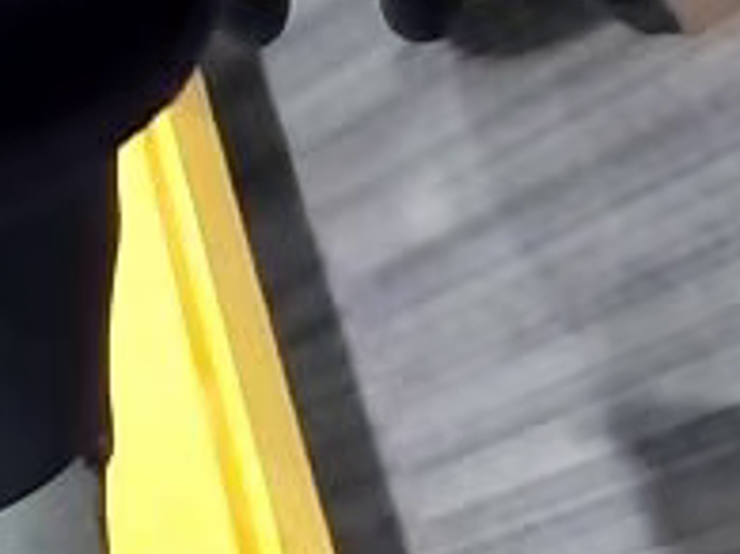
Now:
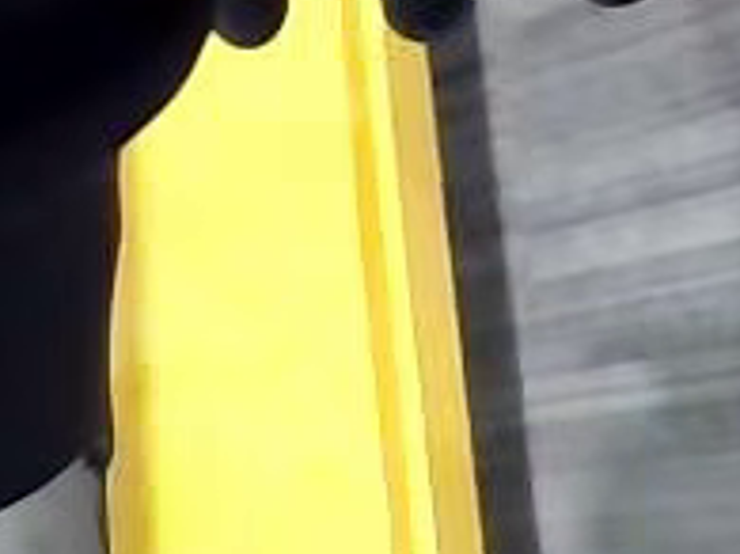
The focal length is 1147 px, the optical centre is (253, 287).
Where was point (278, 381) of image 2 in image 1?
out of view
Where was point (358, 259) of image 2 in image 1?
[243, 543]
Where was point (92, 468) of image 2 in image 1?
on the gripper
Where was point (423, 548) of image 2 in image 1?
out of view
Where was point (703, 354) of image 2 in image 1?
out of view
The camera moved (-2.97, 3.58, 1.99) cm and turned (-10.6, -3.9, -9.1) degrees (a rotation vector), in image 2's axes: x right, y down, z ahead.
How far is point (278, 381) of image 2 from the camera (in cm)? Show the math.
In image 1: out of view, so can't triangulate
Depth by eye ≈ 59.0 cm
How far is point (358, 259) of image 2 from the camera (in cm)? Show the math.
In image 1: (243, 543)
Lens distortion: small
With the camera's turn undone = (243, 543) rotated by (10.6, 3.9, 9.1) degrees = (297, 329)
Parallax in y = 329 - 259 = 70 px
Pixels from centre = 329 - 287 = 42 px
Depth = (focal length × move down - pixels from centre × move ahead) / parallax = (1147 × 3.58 - 42 × 1.99) / 70 = (4106.26 - 83.58) / 70 = 4022.68 / 70 = 57.5 cm
